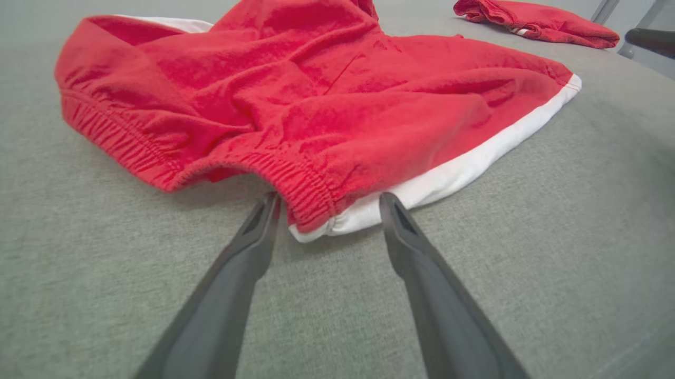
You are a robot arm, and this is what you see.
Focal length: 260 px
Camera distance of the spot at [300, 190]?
The camera sees the spot at [300, 190] at a depth of 115 mm.
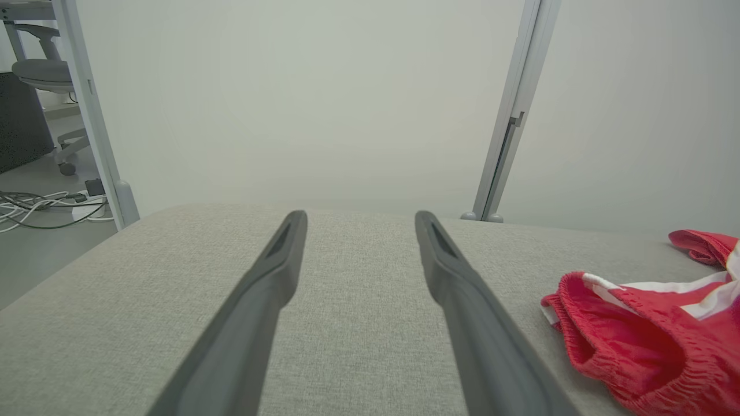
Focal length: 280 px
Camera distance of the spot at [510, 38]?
The camera sees the spot at [510, 38] at a depth of 578 mm.
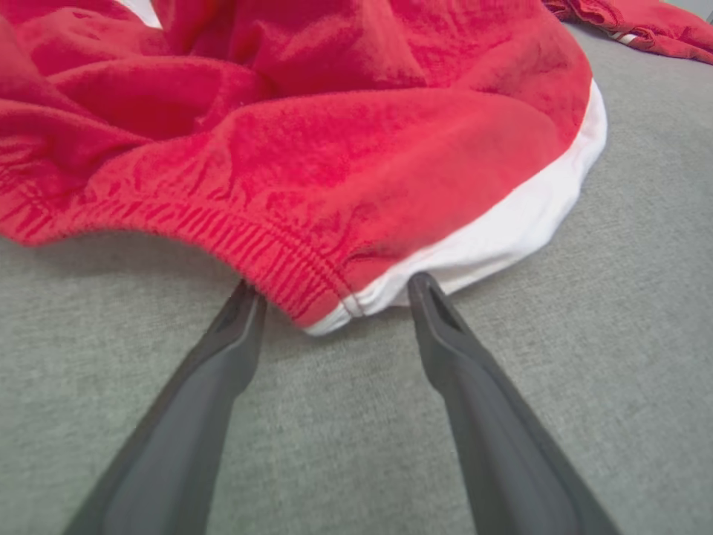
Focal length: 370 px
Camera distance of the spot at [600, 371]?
The camera sees the spot at [600, 371] at a depth of 132 mm.
